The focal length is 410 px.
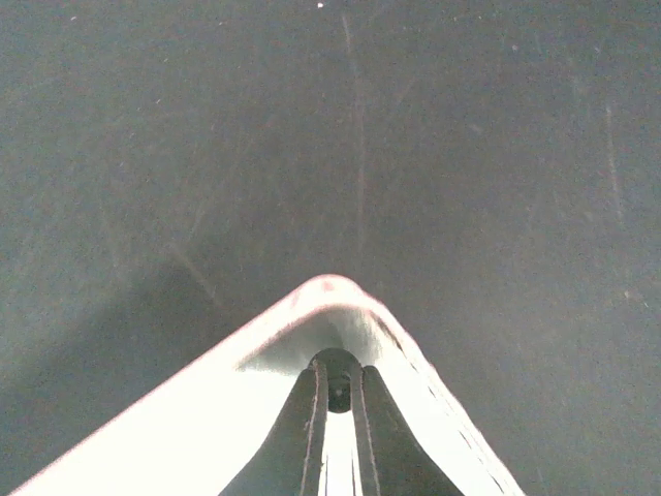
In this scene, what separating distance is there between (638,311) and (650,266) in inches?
0.61

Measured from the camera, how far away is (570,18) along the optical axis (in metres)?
0.13

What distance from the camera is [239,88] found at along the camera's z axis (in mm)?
127

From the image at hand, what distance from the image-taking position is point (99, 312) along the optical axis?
12.4cm

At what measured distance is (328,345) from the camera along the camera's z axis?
125 mm

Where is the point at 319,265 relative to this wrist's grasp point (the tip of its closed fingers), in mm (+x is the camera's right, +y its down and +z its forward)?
(-5, -28, 32)

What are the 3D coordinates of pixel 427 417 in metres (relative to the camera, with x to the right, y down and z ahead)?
(0.032, 0.053, 0.126)

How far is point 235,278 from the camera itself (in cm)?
12.6

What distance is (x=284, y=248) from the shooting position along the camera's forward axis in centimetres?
12.7

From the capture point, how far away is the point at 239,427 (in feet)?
0.41

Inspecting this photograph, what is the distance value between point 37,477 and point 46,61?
0.424 ft

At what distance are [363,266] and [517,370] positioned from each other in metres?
0.06

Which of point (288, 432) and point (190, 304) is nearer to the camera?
point (288, 432)

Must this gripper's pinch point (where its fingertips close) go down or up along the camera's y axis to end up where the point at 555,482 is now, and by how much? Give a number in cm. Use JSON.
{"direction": "down", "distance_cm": 4.2}

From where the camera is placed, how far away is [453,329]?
129 mm

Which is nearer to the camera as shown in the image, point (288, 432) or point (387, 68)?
point (288, 432)

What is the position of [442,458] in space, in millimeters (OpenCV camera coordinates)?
(37, 66, 126)

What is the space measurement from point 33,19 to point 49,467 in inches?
5.49

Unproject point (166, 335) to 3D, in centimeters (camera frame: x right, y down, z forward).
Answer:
(-5.0, 2.7, 12.5)

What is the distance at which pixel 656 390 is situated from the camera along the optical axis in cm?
13.1

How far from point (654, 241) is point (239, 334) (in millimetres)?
138

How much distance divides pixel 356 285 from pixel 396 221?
24 millimetres

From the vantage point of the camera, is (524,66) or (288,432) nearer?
(288,432)

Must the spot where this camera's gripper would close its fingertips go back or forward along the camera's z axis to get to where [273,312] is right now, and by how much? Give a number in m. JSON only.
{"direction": "forward", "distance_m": 0.031}

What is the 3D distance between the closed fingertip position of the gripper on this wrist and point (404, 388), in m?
0.04
